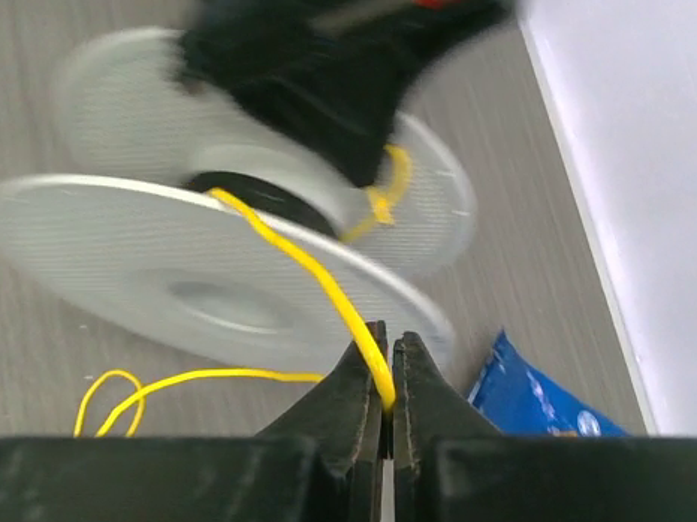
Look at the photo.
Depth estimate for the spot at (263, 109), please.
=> It's roughly 0.205 m from the lens.
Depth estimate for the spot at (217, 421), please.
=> It's roughly 0.431 m from the lens.
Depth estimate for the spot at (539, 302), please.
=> It's roughly 0.600 m from the lens.
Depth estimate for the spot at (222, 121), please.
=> It's roughly 0.244 m from the lens.
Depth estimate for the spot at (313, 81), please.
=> It's roughly 0.186 m from the lens.
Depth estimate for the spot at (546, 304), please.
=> It's roughly 0.604 m from the lens.
